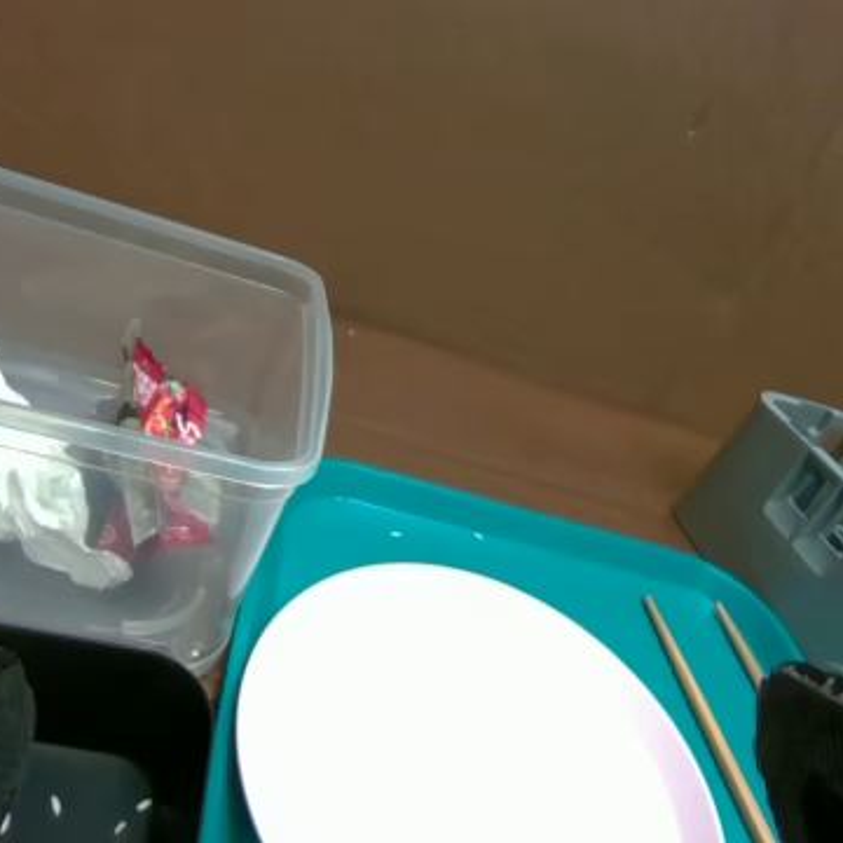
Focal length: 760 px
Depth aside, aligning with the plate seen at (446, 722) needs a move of 1.9 cm to the right and 16.5 cm down.
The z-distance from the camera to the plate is 29.9 cm.
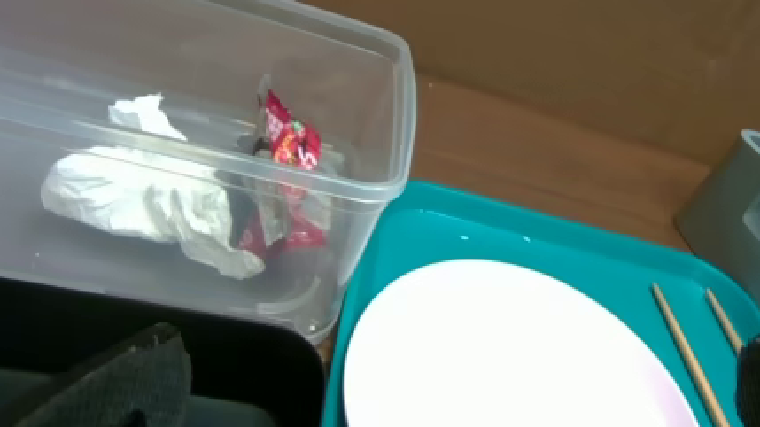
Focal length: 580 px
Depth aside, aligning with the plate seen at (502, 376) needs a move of 1.9 cm to the right and 16.5 cm down.
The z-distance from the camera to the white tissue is 27.9 cm.
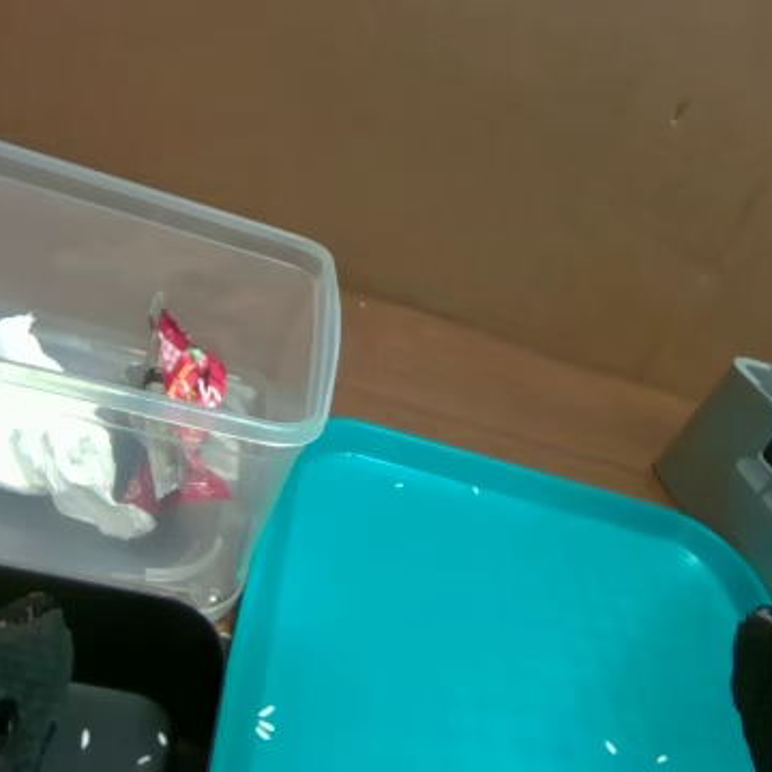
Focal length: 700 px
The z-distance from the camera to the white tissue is 27.8 cm.
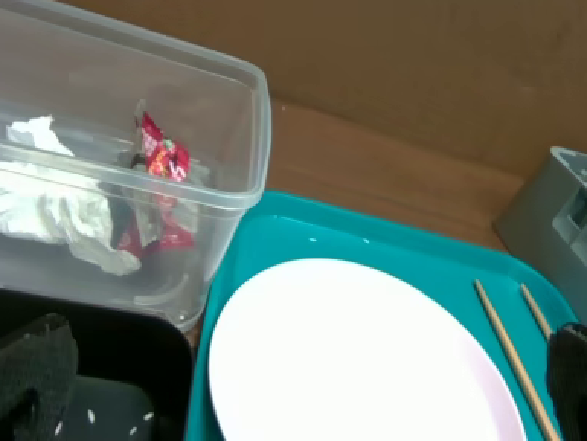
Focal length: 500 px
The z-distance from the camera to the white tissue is 27.9 cm.
